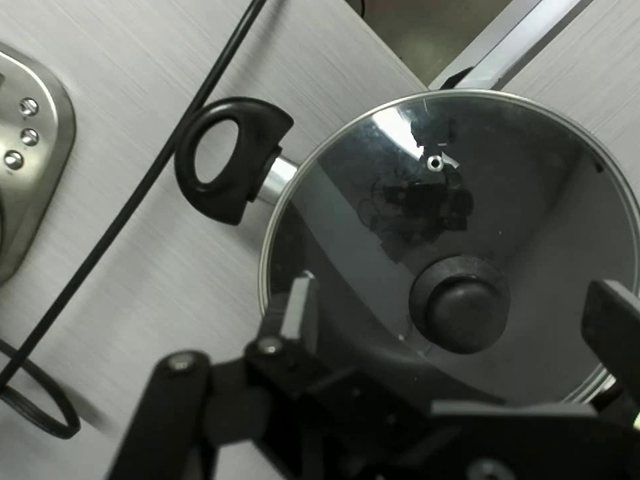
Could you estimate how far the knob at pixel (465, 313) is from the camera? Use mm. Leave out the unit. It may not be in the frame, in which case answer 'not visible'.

272

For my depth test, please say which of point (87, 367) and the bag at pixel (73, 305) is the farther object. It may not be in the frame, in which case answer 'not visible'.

not visible

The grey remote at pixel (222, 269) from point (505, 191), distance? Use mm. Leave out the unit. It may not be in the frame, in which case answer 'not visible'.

not visible

